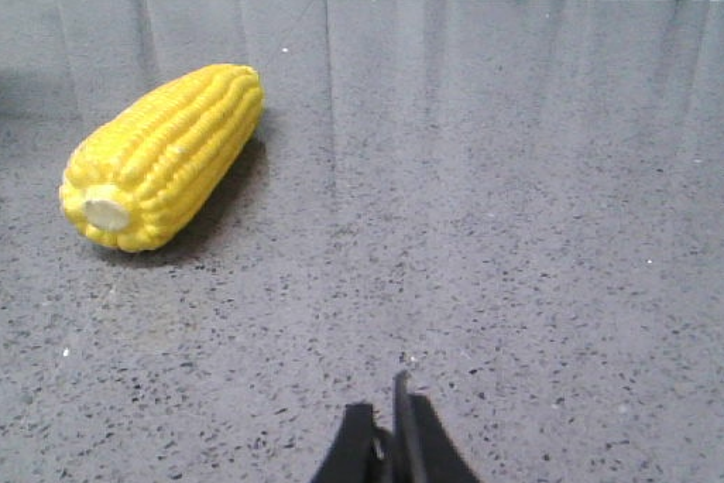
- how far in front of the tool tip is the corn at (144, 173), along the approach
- 16.3 centimeters
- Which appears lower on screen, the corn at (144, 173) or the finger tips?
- the finger tips
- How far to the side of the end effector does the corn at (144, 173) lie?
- left by 9.3 centimeters
